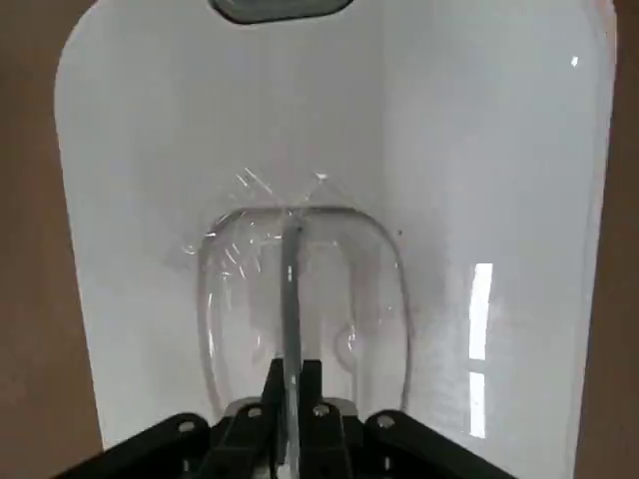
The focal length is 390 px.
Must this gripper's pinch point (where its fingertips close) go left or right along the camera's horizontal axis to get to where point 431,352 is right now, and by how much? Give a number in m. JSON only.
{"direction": "right", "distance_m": 0.061}

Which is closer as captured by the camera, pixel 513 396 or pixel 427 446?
pixel 427 446

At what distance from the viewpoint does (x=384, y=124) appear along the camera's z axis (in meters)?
0.169

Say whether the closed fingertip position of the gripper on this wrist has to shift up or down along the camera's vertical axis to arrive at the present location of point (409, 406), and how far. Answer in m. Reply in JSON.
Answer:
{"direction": "down", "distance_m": 0.026}

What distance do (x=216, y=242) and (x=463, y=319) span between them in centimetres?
12.3

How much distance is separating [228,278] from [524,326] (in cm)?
14.0

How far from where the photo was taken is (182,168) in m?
0.189

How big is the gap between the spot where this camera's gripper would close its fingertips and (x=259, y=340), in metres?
0.045

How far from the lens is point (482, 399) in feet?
0.590

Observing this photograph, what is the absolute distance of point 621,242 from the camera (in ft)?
0.527

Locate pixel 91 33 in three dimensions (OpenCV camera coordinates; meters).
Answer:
(-0.113, -0.102, 0.189)

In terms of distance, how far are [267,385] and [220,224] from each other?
89 mm

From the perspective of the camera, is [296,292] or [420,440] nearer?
[420,440]

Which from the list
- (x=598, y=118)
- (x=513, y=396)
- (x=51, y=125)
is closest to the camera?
(x=598, y=118)

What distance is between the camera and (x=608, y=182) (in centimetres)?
15.8

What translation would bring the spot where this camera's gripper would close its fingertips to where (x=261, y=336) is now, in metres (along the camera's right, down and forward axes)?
(-0.021, -0.007, 0.038)

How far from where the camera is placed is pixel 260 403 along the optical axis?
11.5 cm

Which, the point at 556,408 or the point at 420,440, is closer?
the point at 420,440

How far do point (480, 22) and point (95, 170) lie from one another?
194 millimetres

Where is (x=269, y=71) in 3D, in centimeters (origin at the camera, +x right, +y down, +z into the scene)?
(-2.4, -7.7, 17.5)

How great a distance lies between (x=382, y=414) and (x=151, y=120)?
16.9 centimetres

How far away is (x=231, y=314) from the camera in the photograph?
0.641 feet

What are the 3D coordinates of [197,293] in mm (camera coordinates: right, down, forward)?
(-63, 27, 197)

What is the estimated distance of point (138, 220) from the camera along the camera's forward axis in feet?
0.648

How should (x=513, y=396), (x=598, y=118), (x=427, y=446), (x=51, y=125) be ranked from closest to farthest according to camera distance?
(x=427, y=446), (x=598, y=118), (x=513, y=396), (x=51, y=125)

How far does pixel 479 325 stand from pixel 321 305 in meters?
0.073

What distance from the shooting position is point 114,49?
0.187 m
